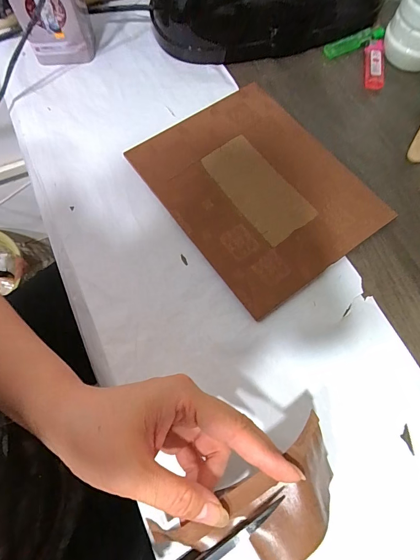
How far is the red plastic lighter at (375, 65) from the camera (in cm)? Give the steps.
Edge pixels: (374, 40), (374, 91)
Real size ≈ 6.2 cm
Size in pixels = 91 - 40 = 51 px
Focal length ≈ 340 px
Distance from the camera = focal length · real size / size in pixels = 340 · 6.2 / 51 = 41.3 cm
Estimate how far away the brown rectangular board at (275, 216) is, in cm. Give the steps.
Edge pixels: (192, 115), (320, 274)
Real size ≈ 21.8 cm
Size in pixels = √((320 - 192)² + (274 - 115)²) = 204 px
Distance from the camera = focal length · real size / size in pixels = 340 · 21.8 / 204 = 36.3 cm
